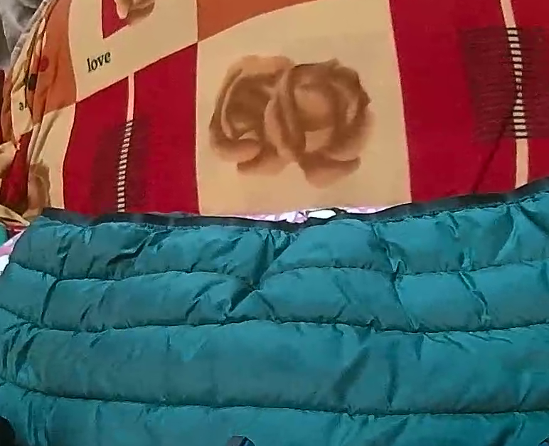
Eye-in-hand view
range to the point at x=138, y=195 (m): 0.60
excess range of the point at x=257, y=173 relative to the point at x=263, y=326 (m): 0.34
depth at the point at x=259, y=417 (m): 0.15
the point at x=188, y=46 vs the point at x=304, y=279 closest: point at x=304, y=279
